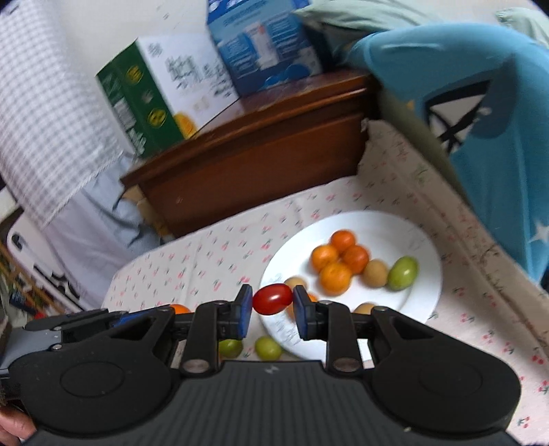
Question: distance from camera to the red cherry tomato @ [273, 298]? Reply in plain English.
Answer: Seen from the camera, the red cherry tomato @ [273, 298] lies at a depth of 14 centimeters.

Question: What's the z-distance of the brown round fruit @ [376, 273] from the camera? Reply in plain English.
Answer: The camera sees the brown round fruit @ [376, 273] at a depth of 24 centimeters.

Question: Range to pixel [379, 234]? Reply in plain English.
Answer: Looking through the camera, pixel [379, 234] is about 30 centimeters away.

